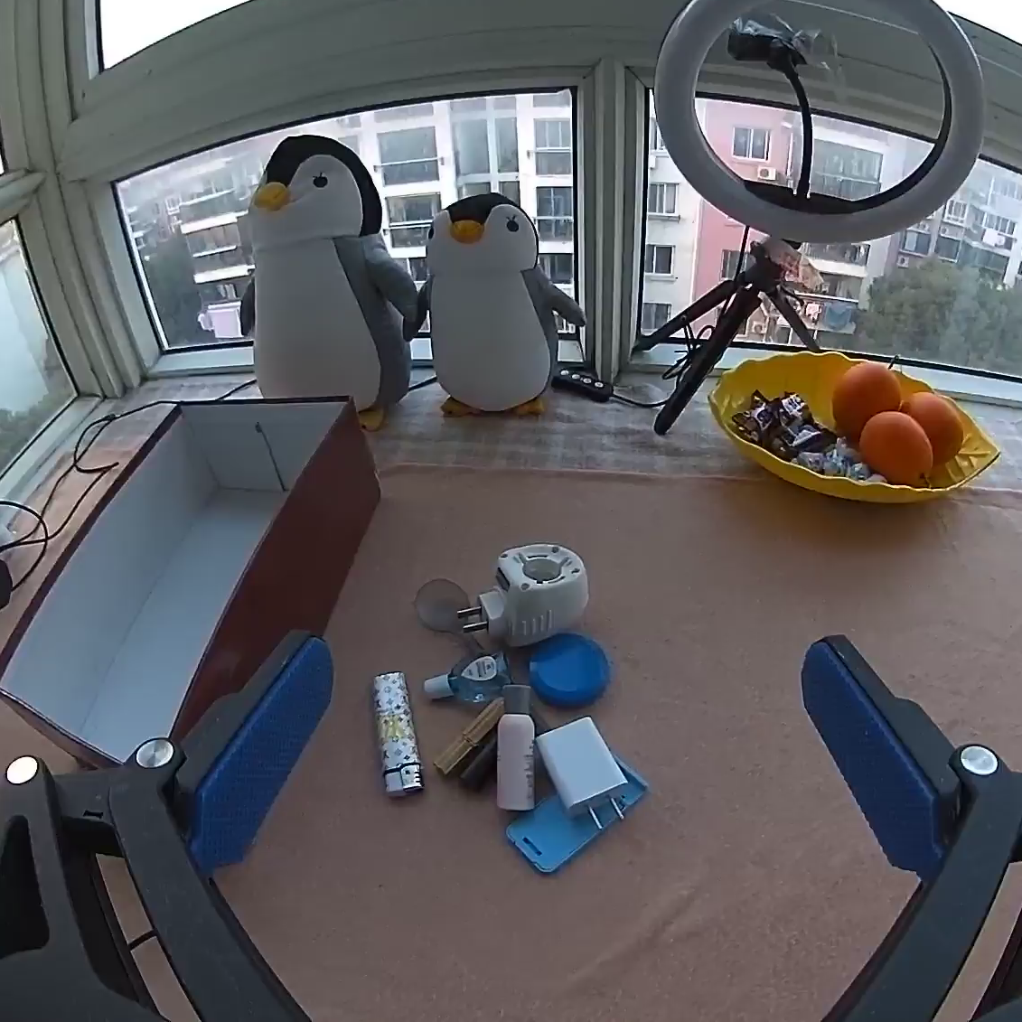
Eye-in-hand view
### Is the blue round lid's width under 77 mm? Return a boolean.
True

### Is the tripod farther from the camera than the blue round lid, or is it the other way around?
The tripod

